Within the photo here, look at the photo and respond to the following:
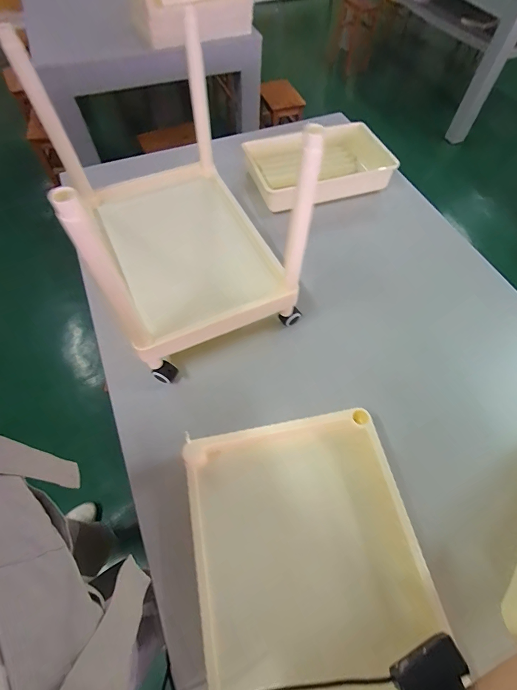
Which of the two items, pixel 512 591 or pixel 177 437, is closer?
pixel 512 591

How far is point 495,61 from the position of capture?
1990 millimetres

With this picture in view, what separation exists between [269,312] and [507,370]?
0.64 m

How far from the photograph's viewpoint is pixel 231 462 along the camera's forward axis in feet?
1.80

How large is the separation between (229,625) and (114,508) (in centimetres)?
94.7

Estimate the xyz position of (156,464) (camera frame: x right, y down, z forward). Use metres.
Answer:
(-0.195, 0.230, 0.613)

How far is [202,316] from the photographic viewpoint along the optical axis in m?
0.61

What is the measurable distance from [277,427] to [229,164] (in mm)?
1019

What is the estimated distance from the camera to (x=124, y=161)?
109.4 centimetres

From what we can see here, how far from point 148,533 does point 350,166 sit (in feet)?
3.60

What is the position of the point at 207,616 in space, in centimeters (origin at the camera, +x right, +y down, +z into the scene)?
(-7.4, 39.6, 45.8)

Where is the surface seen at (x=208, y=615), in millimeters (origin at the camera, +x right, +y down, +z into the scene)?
(-74, 395, 458)

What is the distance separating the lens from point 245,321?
25.26 inches

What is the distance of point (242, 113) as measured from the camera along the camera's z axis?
179.9 centimetres

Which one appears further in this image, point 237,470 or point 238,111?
point 238,111

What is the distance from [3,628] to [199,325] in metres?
0.46

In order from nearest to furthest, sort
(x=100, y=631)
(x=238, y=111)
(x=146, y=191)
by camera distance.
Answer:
(x=100, y=631) → (x=146, y=191) → (x=238, y=111)

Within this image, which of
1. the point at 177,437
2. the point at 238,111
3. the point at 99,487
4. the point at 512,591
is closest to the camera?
the point at 512,591

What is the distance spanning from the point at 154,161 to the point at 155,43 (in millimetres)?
723

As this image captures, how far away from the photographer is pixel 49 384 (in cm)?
152.2

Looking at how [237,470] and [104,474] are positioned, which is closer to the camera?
[237,470]

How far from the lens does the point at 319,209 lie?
0.98m

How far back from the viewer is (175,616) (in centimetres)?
52.4
